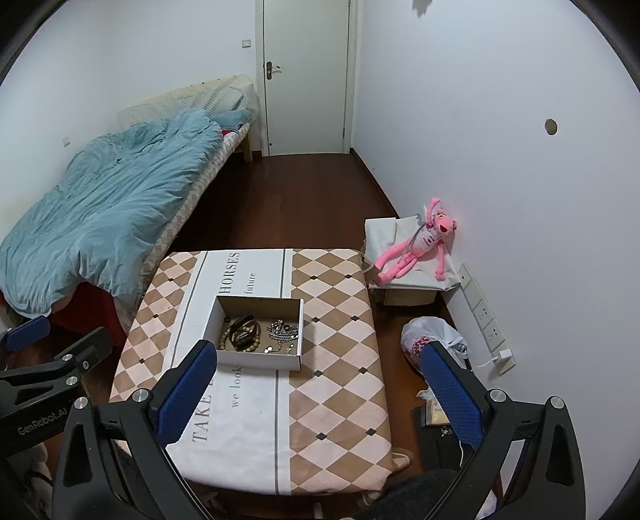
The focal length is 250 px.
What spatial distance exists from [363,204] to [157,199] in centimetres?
137.5

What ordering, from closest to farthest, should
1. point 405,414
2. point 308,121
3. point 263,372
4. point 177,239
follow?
point 263,372
point 405,414
point 177,239
point 308,121

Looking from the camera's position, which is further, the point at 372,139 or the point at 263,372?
the point at 372,139

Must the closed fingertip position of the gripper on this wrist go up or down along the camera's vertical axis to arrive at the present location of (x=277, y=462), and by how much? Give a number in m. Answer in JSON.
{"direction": "down", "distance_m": 0.273}

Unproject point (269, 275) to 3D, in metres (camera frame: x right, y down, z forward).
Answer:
(-0.120, 0.006, 0.600)

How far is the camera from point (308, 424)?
0.36 m

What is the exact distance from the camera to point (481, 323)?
0.73m

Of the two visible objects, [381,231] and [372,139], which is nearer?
[381,231]

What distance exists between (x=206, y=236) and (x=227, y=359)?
122.6 centimetres

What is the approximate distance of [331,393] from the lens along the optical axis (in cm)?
40.2

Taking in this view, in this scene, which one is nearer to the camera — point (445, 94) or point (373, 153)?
point (445, 94)

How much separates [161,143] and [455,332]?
6.666 ft

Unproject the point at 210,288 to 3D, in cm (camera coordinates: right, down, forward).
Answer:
(-26.5, 3.9, 56.4)

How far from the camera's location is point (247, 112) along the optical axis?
5.786 feet

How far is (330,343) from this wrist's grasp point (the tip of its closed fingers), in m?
0.36

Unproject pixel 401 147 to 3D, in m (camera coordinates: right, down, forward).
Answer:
(0.489, -0.737, 1.266)

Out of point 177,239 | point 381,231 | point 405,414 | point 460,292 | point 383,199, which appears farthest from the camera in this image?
point 383,199

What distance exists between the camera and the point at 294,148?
236.4 centimetres

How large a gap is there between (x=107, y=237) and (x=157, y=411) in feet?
2.30

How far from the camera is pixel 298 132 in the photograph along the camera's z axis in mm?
2229

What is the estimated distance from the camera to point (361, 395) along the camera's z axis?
1.304 ft

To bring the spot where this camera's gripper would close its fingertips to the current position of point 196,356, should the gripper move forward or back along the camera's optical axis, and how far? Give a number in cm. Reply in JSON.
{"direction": "back", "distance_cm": 3.9}

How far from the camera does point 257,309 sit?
0.49 metres

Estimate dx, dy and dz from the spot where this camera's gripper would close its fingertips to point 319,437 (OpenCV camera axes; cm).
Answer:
(0.1, 23.8, 21.6)

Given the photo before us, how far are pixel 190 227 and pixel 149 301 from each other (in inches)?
44.46

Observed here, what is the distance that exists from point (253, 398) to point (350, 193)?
1.71 metres

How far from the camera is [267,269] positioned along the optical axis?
0.61 meters
